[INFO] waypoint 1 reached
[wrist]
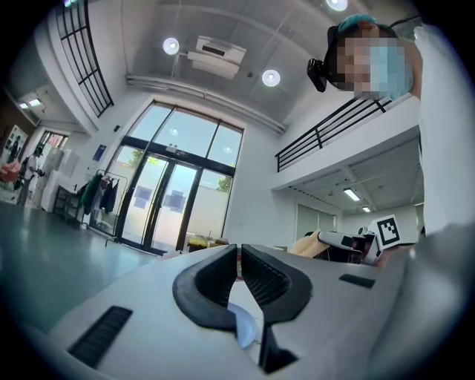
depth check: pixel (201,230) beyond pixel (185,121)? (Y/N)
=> N
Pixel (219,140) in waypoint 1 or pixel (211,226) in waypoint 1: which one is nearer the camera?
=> pixel (211,226) in waypoint 1
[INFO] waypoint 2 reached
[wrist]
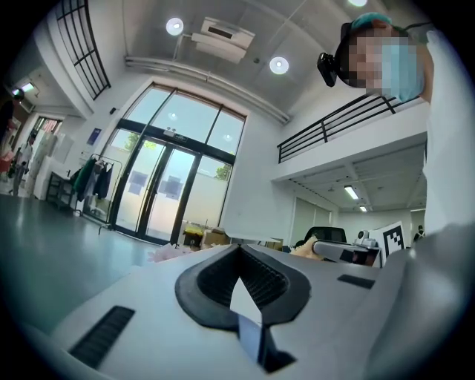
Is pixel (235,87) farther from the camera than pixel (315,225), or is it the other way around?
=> pixel (315,225)
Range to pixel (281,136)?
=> 365 centimetres
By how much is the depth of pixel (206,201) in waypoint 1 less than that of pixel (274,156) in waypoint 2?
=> 61 centimetres
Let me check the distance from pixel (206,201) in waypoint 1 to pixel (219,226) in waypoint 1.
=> 73 centimetres
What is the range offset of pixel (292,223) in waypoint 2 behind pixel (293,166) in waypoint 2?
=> 72 centimetres
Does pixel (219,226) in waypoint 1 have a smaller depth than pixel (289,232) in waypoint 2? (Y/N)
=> Y
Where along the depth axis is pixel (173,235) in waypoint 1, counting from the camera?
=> 229 centimetres
